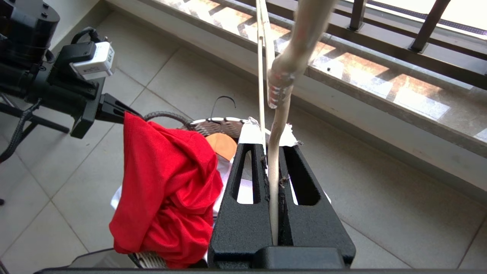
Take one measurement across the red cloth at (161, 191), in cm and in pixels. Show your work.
Physical size ≈ 16.1 cm
Opposite edges: (122, 186), (215, 199)
Apparent size = √((215 − 122)² + (199 − 186)²) = 94 px
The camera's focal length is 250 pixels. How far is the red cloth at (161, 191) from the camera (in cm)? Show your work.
Distance from the camera = focal length × physical size ÷ apparent size = 250 × 16.1 ÷ 94 = 42.8 cm
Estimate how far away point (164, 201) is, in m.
0.41
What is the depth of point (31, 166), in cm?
111.9
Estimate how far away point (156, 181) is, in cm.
40.4
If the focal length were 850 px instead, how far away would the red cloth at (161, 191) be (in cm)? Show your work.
Distance from the camera = focal length × physical size ÷ apparent size = 850 × 16.1 ÷ 94 = 145.6 cm
